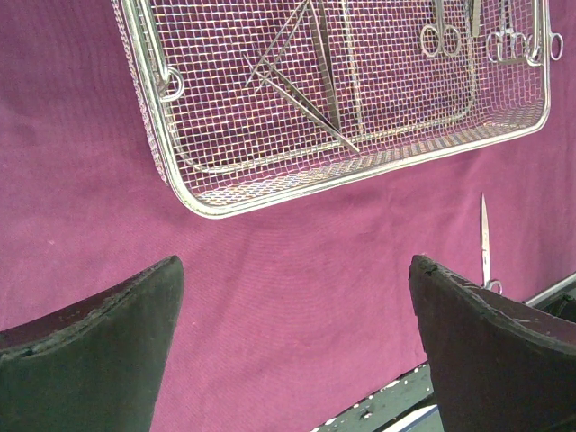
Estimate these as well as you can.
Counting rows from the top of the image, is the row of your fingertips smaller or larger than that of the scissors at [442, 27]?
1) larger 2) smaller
1
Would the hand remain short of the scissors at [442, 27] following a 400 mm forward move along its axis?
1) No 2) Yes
1
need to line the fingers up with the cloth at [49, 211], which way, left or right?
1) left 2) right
1
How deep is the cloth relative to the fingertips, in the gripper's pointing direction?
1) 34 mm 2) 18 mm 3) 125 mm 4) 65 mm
4
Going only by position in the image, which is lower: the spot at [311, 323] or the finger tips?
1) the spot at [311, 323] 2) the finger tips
1
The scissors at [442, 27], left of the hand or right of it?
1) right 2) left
1
